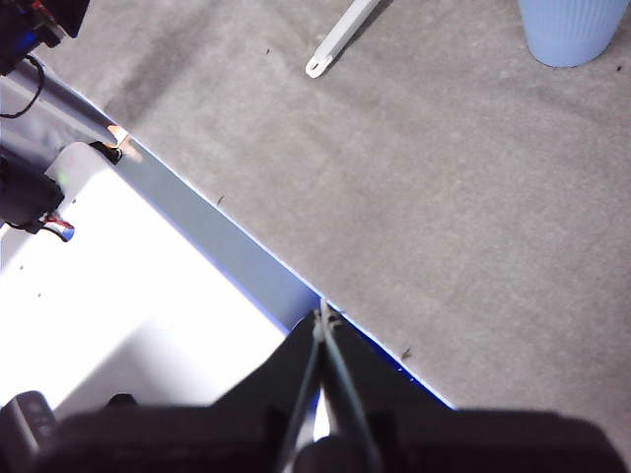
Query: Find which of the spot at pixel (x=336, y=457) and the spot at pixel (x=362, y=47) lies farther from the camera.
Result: the spot at pixel (x=362, y=47)
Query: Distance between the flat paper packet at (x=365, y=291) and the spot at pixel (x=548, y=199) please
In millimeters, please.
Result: This image doesn't seem to have a flat paper packet in it.
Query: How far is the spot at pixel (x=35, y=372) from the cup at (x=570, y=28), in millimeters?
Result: 527 mm
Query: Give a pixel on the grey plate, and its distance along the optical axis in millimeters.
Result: This photo doesn't show any grey plate.
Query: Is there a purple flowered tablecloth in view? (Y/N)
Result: N
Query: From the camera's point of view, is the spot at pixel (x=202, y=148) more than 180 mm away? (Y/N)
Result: Y
